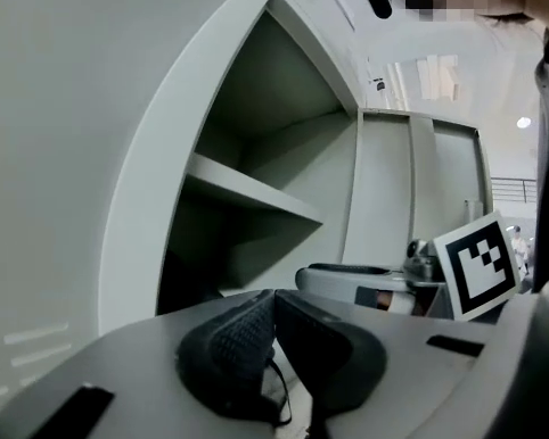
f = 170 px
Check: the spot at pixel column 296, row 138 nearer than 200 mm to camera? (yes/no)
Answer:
No.
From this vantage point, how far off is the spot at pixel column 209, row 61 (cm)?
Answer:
Roughly 7.8 cm.
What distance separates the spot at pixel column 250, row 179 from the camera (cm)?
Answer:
That's 17.8 cm.
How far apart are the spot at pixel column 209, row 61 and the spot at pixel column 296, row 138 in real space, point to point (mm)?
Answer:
Roughly 348 mm.
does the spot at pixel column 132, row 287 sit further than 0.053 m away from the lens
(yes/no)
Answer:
Yes.
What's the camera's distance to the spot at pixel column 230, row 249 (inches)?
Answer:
Depth: 19.2 in.
